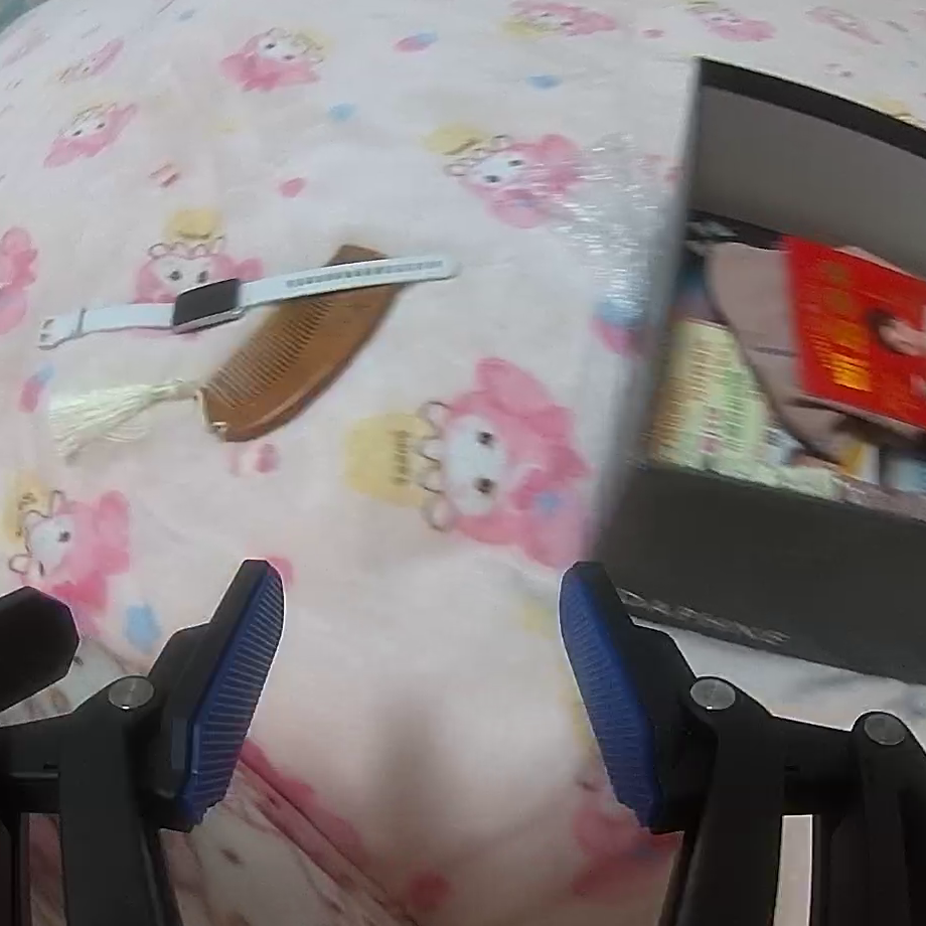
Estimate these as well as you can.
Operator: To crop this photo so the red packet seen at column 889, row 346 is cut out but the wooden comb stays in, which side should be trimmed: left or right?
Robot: Right.
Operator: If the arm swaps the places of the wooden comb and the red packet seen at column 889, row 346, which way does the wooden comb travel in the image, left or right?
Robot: Right.
